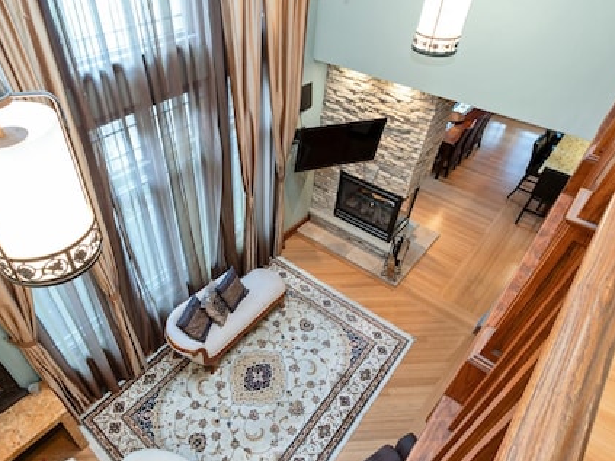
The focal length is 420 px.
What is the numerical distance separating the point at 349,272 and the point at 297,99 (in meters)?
2.02

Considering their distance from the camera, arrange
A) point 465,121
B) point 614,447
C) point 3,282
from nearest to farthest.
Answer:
1. point 614,447
2. point 3,282
3. point 465,121

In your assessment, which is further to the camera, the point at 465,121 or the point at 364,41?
the point at 465,121

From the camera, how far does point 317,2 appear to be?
3783mm

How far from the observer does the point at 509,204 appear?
20.4 ft

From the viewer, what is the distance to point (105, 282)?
2.80 metres

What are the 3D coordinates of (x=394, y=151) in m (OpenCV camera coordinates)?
(0.87, -0.81, 4.52)

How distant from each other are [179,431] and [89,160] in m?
2.24

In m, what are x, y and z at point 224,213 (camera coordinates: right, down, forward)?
(-0.75, -0.16, 3.73)

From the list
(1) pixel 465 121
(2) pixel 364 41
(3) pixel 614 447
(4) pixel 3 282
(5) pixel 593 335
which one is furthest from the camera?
(1) pixel 465 121

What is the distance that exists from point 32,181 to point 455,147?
20.6ft

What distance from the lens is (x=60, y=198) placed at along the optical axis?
3.00 ft

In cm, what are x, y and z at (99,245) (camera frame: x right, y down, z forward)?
(-57, 4, 110)

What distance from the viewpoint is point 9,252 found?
917mm

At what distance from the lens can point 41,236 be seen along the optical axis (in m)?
0.93

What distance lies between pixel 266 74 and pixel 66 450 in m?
3.37

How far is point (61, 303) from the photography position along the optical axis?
8.97ft

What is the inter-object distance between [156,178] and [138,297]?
1025 millimetres

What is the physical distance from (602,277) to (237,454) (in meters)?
3.20

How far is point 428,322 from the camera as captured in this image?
4449 mm

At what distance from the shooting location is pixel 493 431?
2.54 ft

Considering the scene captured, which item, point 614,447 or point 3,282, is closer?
point 614,447

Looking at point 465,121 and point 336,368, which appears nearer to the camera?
point 336,368
